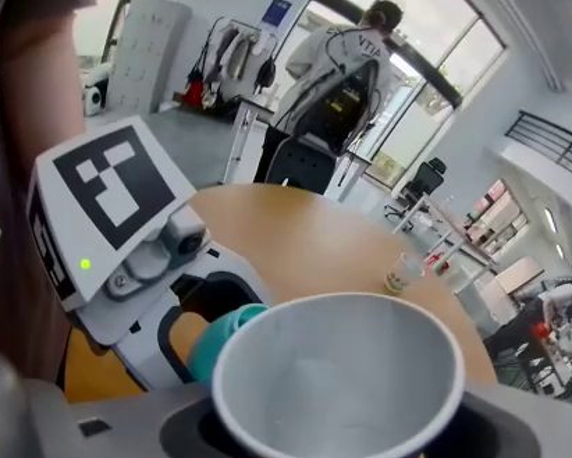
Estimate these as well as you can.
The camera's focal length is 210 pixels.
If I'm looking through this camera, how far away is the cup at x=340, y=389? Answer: 89 mm.
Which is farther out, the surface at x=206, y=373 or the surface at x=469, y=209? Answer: The surface at x=469, y=209.
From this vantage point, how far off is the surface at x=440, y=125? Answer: 3607 mm.
